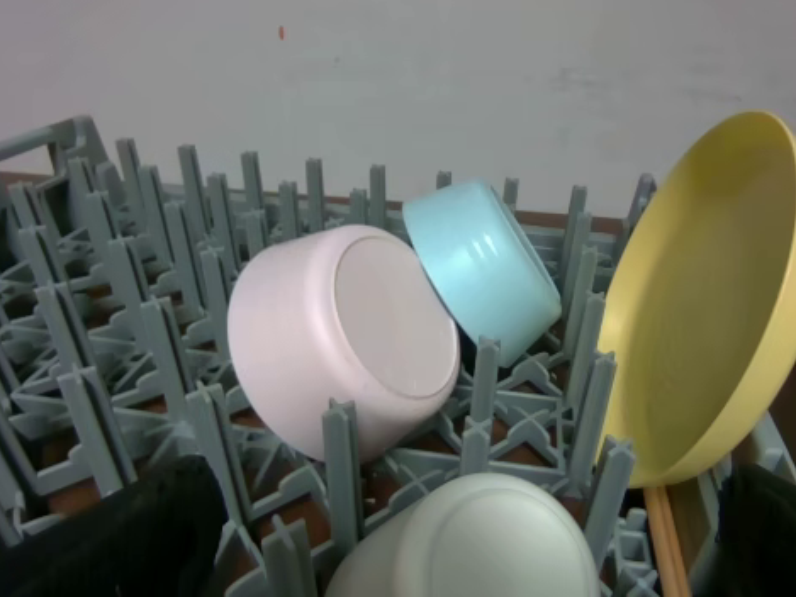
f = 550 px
> Exercise: find the lateral displacement from the fingertips to the dish rack at column 84, row 260. Answer in cm.
30 cm left
> Compute the distance from the fingertips to the light blue bowl at column 487, row 273. Answer in cm.
19 cm
> sideways offset the yellow plate at column 722, row 267 vs gripper
Answer in cm.
12 cm right
